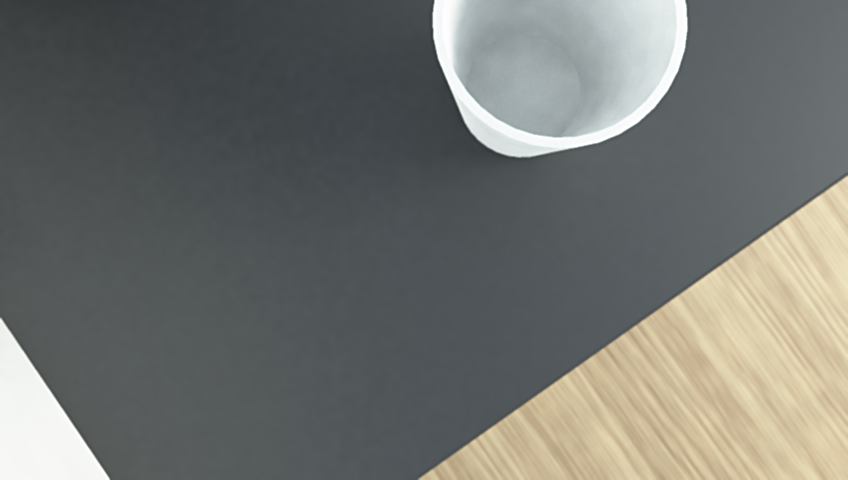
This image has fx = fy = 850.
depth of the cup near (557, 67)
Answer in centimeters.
about 37.2 cm

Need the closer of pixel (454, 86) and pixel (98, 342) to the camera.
pixel (454, 86)

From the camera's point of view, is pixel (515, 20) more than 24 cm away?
yep

